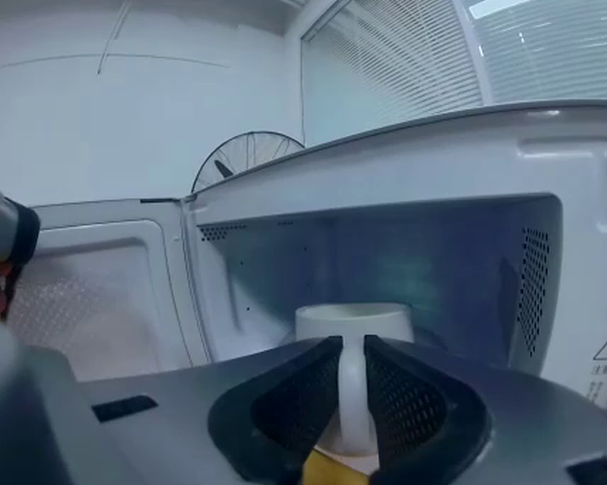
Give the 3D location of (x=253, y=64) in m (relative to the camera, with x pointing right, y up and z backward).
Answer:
(-0.453, 1.345, -1.378)

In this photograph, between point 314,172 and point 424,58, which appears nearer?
point 314,172

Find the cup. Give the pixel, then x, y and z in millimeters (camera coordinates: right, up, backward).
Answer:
[352,324], at (27, -47, -117)

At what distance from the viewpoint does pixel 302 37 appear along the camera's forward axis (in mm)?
1242

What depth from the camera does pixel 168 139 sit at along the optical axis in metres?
1.198

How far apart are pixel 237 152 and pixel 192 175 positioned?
0.424m

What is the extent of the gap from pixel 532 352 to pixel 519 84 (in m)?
0.767

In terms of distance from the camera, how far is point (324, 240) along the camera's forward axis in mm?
405

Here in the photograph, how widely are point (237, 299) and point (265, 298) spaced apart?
0.048 metres

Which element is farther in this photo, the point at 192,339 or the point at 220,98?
the point at 220,98

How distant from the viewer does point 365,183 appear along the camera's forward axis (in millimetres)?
94

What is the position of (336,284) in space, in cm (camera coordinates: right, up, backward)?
(6.5, -8.4, -42.2)

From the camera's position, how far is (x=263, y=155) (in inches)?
40.69

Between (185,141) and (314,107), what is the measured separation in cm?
83.9

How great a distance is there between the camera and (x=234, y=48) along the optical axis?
131.0 cm

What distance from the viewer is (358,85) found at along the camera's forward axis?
2.900 feet

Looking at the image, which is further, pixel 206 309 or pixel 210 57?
pixel 210 57

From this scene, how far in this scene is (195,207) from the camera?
9.04 inches
